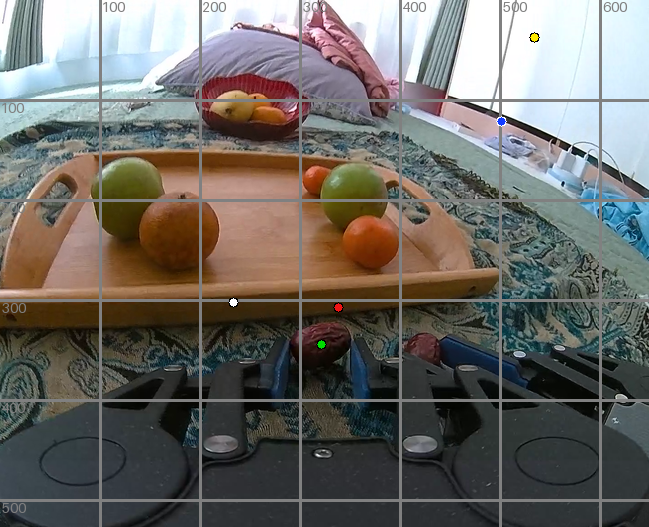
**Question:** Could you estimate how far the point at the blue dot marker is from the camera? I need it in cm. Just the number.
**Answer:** 128.3

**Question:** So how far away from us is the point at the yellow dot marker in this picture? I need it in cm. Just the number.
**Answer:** 98.7

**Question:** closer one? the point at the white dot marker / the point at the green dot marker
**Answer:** point at the green dot marker

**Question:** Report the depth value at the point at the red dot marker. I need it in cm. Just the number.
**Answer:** 20.5

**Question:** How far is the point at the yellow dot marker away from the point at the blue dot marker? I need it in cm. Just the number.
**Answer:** 44.9

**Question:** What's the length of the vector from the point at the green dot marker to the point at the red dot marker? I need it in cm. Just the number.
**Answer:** 5.6

